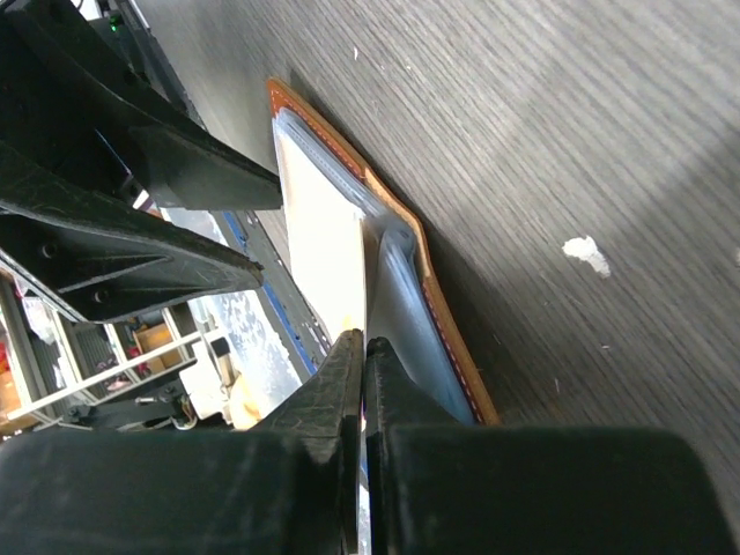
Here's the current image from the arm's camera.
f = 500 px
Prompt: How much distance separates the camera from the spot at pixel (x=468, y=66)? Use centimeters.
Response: 9.9 cm

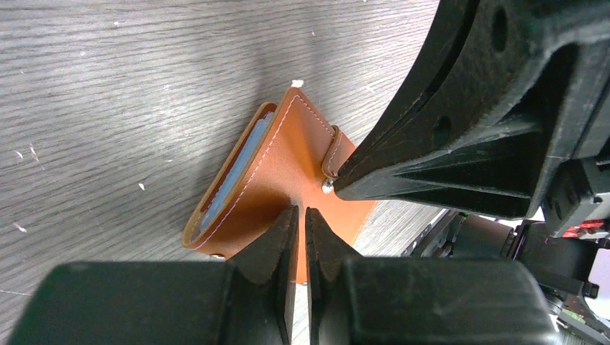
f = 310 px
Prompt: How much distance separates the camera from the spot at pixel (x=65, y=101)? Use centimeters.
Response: 9.0 cm

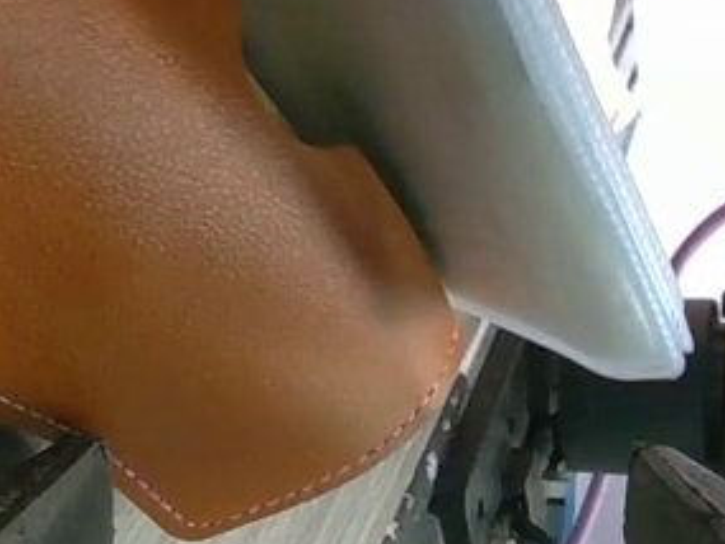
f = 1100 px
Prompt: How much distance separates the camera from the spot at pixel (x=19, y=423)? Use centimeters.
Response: 13.7 cm

